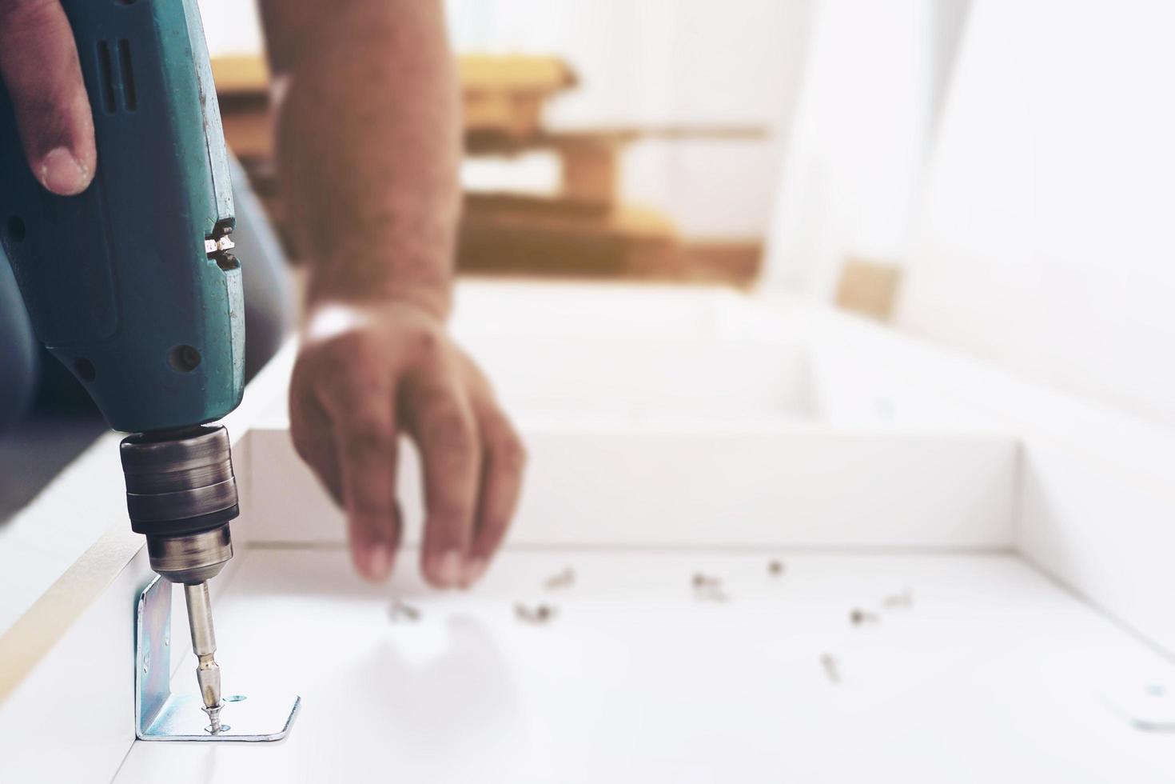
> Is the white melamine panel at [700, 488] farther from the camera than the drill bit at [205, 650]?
yes
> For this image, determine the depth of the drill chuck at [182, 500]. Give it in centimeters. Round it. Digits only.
41
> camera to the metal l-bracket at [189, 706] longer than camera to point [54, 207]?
yes
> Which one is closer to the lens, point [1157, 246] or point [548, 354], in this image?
point [1157, 246]
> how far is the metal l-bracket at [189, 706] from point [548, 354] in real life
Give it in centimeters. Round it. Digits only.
48
